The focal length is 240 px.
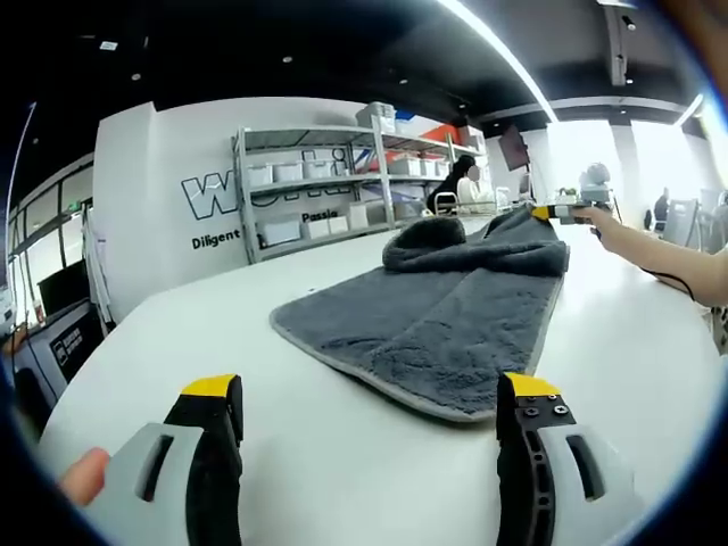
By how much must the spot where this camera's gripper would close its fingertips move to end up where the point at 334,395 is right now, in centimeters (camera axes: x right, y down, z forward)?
(-2.1, 3.9, 3.3)

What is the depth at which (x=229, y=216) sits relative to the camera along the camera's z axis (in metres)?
2.204

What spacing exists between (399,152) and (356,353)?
3.905m

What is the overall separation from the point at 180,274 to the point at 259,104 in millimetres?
2151

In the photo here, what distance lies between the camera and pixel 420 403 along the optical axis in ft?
0.404

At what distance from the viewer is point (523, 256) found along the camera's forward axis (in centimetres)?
30.2

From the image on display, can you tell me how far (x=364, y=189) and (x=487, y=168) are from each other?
3.198m

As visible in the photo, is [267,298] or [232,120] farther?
[232,120]

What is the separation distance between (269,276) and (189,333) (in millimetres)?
326

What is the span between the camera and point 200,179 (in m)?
1.942

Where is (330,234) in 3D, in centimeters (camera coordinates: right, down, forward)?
(-39.2, -38.7, 249.4)

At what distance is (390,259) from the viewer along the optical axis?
44.7cm

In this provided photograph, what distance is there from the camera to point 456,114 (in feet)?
12.916

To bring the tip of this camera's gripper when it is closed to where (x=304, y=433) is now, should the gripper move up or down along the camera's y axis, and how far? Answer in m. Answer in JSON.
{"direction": "down", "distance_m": 0.051}

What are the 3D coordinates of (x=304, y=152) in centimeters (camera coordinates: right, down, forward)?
(-77.0, -144.2, 260.5)

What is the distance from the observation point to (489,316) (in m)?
0.206

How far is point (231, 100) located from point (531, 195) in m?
3.389

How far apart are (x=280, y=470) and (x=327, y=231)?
2.513m

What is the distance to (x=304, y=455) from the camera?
0.105m

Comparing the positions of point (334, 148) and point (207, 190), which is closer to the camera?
point (207, 190)

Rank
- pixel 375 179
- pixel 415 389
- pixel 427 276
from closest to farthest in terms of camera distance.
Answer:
pixel 415 389 < pixel 427 276 < pixel 375 179

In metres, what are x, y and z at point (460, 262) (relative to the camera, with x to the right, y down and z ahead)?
(0.152, -0.016, 0.376)

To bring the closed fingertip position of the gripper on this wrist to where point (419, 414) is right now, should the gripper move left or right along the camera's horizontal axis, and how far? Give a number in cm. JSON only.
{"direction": "right", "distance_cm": 3.4}

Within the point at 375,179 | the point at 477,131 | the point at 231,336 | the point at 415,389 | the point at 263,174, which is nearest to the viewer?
the point at 415,389

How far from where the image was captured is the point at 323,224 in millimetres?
2487

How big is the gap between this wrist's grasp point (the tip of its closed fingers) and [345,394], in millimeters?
52

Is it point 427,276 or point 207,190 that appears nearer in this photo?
point 427,276
